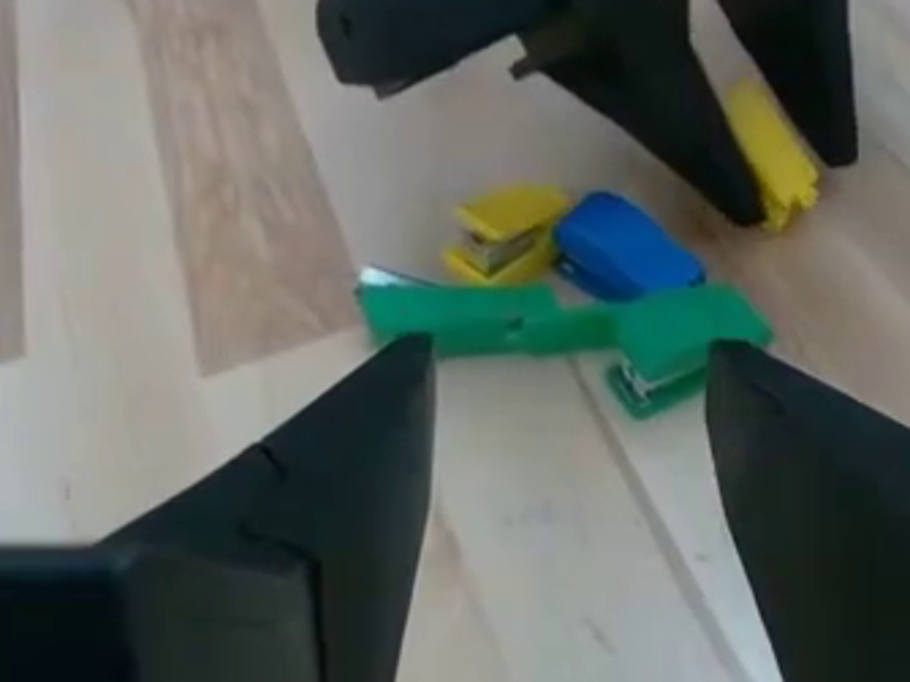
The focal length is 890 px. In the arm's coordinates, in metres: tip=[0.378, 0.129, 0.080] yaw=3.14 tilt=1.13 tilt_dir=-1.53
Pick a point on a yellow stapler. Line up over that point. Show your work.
Yellow stapler: at (775, 158)
Where the gripper would land: (582, 643)
Offset right in the picture ~ 0.061 m
Offset up in the picture ~ 0.119 m
Picture right, in the arm's axes = (cos(yaw), sin(yaw)) = (cos(3.14), sin(3.14)) = (-1.000, 0.002)
Picture up, in the arm's axes = (-sin(yaw), cos(yaw)) = (-0.002, -1.000)
Move = offset right * picture right + offset up * picture up = 0.061 * (-1.000, 0.002) + 0.119 * (-0.002, -1.000) = (-0.061, -0.119) m
Goal = tip + move = (0.378, 0.129) + (-0.061, -0.119) = (0.317, 0.010) m
Length of the move = sqrt((-0.061)**2 + (-0.119)**2) = 0.134 m
Lined up before moving (within 0.02 m)? 0.134 >= 0.02, so no
